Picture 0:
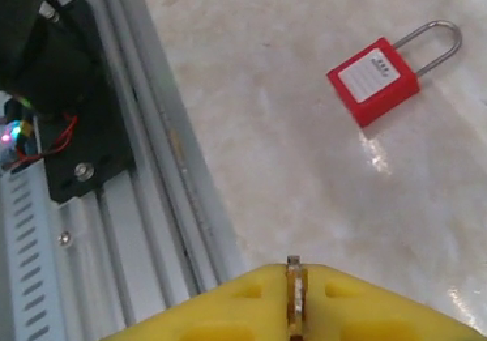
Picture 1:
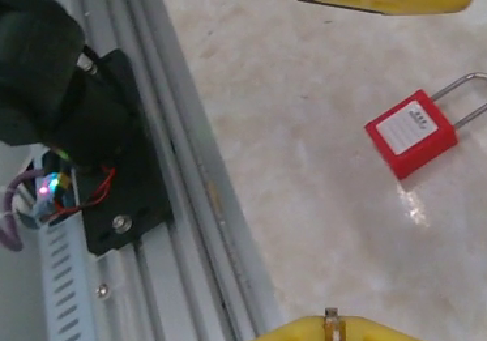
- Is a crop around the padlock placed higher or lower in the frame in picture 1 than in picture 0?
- lower
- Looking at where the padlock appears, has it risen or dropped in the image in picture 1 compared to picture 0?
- dropped
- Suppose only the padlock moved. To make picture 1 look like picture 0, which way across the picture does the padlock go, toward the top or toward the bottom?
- toward the top
